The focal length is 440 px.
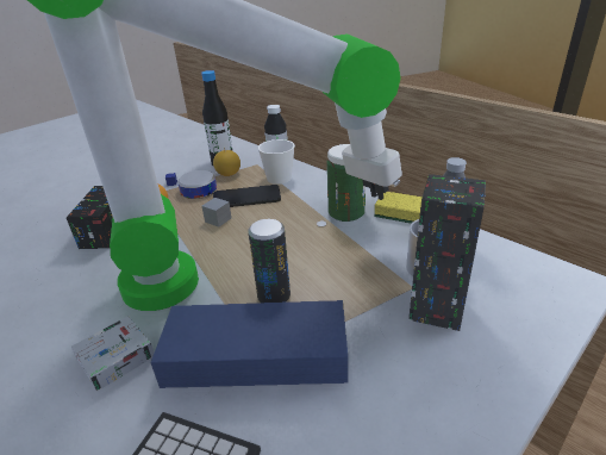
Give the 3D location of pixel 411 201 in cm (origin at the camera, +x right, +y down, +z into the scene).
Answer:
(21.7, -5.1, 88.4)

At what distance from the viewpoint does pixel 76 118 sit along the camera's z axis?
5.046ft

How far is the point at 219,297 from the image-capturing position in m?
0.720

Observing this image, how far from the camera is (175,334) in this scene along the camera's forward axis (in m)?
0.587

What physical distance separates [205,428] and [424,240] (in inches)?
13.77

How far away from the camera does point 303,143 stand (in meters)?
1.446

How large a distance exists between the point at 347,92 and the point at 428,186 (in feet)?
0.558

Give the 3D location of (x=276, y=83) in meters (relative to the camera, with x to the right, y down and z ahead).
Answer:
(-0.083, -0.460, 1.416)

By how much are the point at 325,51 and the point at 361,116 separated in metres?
0.101

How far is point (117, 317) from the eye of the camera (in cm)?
69.3

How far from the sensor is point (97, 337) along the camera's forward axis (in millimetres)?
619

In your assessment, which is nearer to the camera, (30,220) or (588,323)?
(588,323)

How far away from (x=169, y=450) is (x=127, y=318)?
0.738 feet

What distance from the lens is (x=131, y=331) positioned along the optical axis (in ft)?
2.052

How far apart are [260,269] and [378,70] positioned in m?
0.325

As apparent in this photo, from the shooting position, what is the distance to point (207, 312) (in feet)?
2.028

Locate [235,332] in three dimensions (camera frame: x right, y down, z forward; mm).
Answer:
(-89, 139, 583)

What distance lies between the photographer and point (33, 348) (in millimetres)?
647

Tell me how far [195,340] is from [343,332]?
192mm
